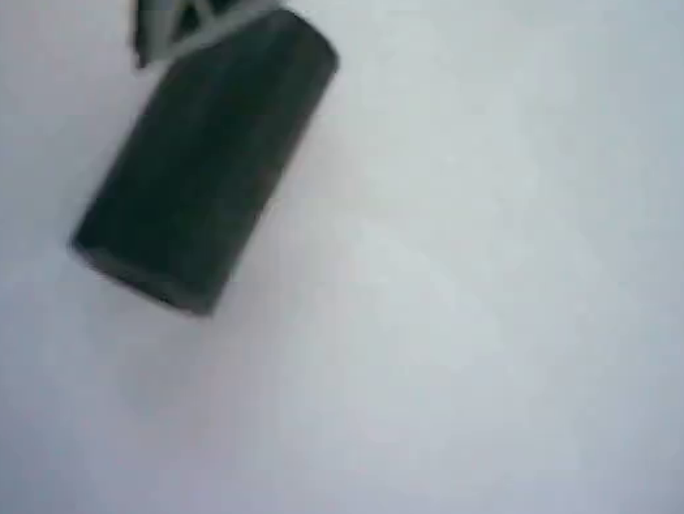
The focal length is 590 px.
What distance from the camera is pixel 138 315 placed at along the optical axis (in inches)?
7.34

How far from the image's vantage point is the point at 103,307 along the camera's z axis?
0.186 metres

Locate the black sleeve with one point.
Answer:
(201, 161)

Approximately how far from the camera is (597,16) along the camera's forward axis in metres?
0.180

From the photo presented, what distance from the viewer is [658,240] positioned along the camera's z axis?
186mm

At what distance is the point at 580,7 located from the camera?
18.0cm
